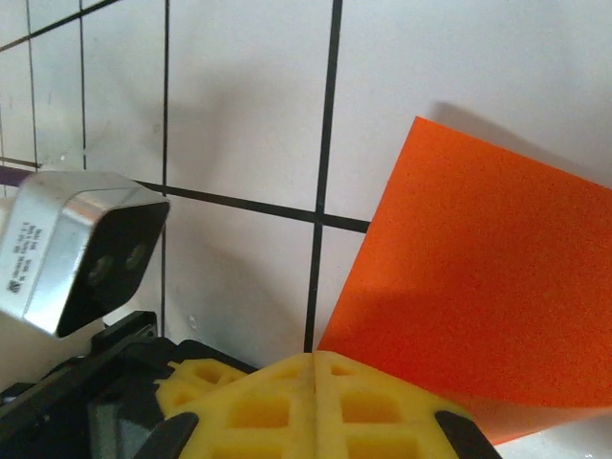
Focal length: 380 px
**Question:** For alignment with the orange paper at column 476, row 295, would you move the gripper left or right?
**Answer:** right

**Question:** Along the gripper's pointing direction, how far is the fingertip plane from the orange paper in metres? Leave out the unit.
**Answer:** 0.013

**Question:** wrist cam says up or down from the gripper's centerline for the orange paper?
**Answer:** up

